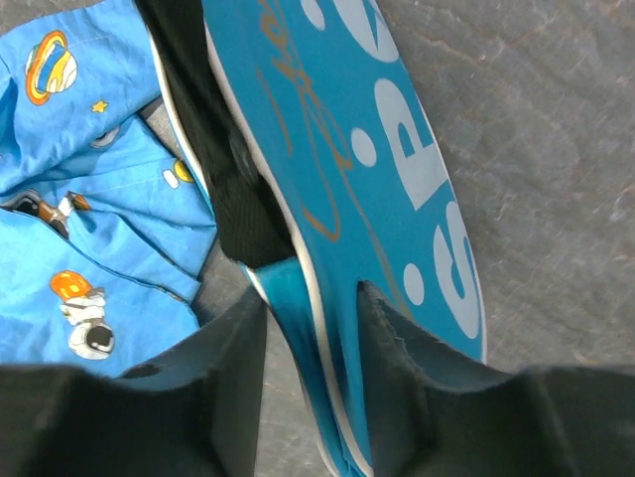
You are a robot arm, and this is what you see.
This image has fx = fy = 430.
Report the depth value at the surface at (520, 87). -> about 0.319 m
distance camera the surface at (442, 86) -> about 0.323 m
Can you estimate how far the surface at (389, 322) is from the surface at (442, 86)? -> about 0.269 m
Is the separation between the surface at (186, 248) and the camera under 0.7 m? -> yes
